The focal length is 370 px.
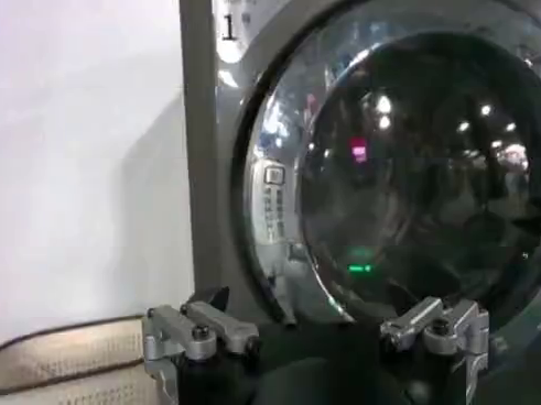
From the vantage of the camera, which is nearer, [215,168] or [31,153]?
[215,168]

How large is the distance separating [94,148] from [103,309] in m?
0.542

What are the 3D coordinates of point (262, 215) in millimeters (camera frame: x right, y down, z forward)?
(-9, 16, 469)

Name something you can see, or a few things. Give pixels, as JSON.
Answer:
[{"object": "door", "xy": [426, 165]}]

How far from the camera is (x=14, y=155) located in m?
1.218

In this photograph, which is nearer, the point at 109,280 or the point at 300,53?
the point at 300,53

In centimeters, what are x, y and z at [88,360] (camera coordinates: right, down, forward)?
(-45.4, 39.7, 93.5)

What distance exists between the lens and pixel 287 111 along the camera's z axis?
1.550 ft

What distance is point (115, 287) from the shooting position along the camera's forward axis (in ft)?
4.120

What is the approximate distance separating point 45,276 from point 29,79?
63.9cm

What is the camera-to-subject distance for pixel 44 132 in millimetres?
1229

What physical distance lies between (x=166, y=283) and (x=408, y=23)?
1095 mm

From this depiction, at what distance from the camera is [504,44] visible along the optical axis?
50.0 centimetres

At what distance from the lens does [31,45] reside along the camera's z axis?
4.011 feet

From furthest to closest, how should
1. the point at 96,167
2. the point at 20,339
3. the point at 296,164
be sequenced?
the point at 96,167, the point at 20,339, the point at 296,164

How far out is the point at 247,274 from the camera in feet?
1.636

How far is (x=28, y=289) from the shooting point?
1221 millimetres

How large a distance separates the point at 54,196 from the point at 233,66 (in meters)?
1.012
